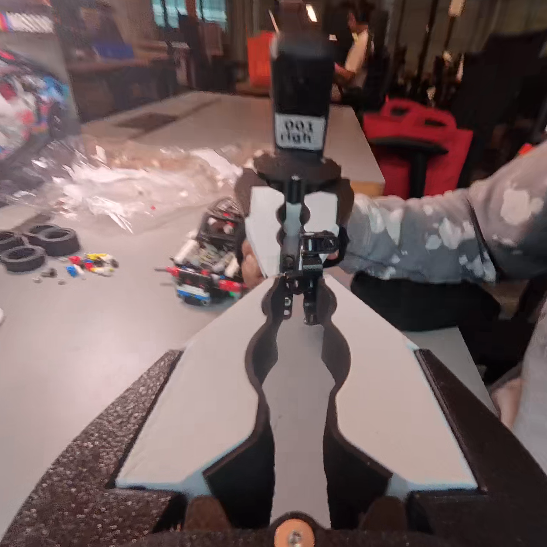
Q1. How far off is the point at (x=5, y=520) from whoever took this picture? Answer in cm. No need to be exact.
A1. Around 21 centimetres.

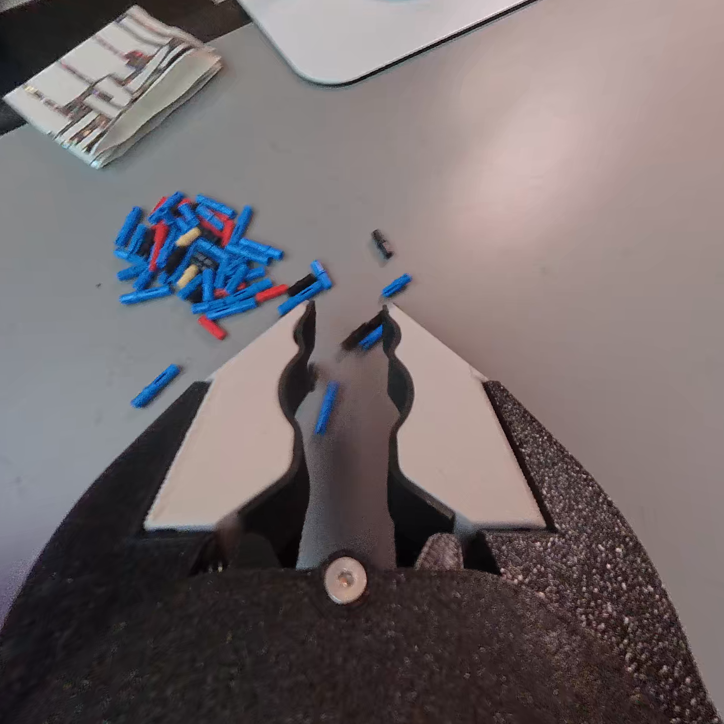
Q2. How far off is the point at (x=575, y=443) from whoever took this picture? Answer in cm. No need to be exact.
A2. Around 16 centimetres.

